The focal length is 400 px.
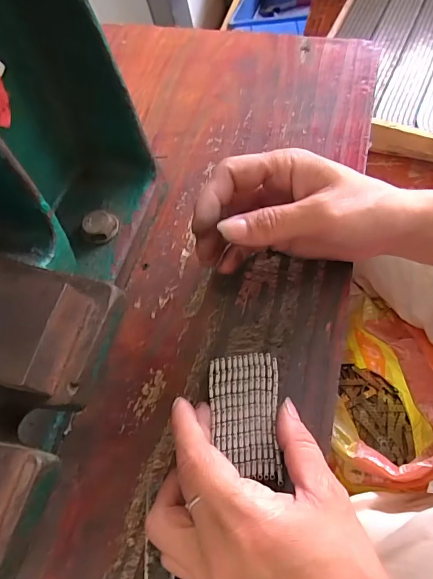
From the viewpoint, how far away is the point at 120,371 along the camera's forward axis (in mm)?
259

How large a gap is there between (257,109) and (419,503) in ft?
1.403

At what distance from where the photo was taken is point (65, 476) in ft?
0.778

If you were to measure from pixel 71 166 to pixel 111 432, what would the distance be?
0.182m

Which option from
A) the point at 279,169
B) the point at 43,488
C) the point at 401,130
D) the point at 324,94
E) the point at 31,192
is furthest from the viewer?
the point at 401,130

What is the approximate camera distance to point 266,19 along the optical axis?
104.3cm

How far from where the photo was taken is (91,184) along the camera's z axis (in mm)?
304

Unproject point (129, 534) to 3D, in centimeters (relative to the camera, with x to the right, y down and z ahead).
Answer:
(-4.4, 12.9, 21.7)

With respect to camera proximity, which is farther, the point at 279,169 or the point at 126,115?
the point at 126,115

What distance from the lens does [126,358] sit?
0.862 ft

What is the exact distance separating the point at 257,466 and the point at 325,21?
2.608ft

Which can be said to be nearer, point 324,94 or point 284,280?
point 284,280

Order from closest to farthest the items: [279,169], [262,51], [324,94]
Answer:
[279,169]
[324,94]
[262,51]

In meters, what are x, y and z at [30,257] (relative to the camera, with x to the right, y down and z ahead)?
(-0.088, -0.015, 0.213)

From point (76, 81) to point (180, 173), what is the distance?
0.300 ft

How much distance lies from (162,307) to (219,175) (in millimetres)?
96

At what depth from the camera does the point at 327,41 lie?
36.1 centimetres

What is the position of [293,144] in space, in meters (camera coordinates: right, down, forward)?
(0.064, -0.117, 0.324)

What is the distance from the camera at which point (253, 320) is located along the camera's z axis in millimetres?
259

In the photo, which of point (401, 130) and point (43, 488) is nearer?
point (43, 488)

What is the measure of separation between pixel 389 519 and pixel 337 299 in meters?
0.274

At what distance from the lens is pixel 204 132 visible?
1.115 feet

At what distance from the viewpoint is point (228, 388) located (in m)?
0.230
